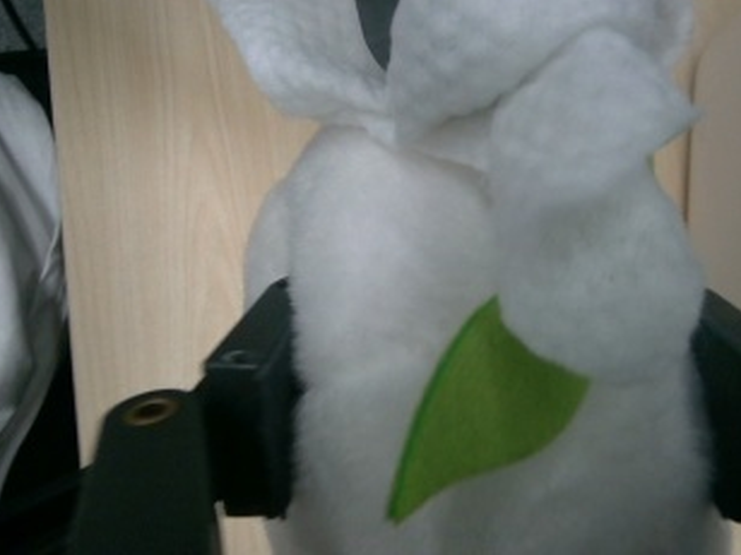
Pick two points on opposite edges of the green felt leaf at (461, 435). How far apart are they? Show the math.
Real size ≈ 2.8 cm
Endpoints: (390, 516), (533, 354)
Apparent size = √((533 − 390)² + (516 − 354)²) = 216 px
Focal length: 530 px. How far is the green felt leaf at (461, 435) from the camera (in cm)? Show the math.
Depth = focal length × real size / apparent size = 530 × 2.8 / 216 = 6.9 cm
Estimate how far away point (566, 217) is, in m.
0.061
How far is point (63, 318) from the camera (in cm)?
33.9
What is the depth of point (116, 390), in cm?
25.1
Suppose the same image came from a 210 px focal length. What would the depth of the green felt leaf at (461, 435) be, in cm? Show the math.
Depth = focal length × real size / apparent size = 210 × 2.8 / 216 = 2.7 cm
